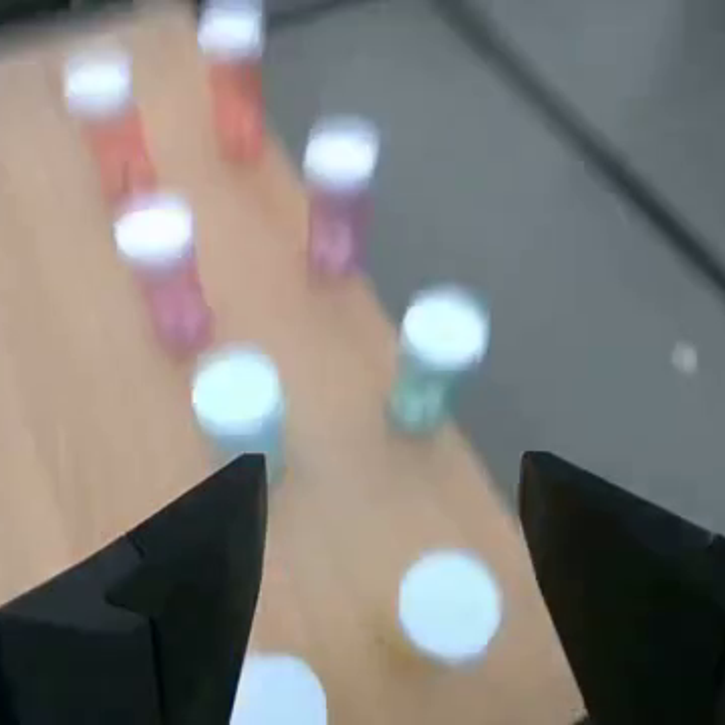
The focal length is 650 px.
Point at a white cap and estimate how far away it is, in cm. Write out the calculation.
Pixel: (450, 595)
Opposite edges: (450, 550), (450, 663)
Size in the image = 663 - 550 = 113 px
Actual size ~ 2.8 cm
Depth = focal length * actual size / size in the image = 650 * 2.8 / 113 = 16.1 cm
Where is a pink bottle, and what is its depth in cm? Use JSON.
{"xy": [154, 224], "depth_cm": 21.8}
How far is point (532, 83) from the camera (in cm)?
181.9
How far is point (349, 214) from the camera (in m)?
0.25
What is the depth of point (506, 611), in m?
0.22
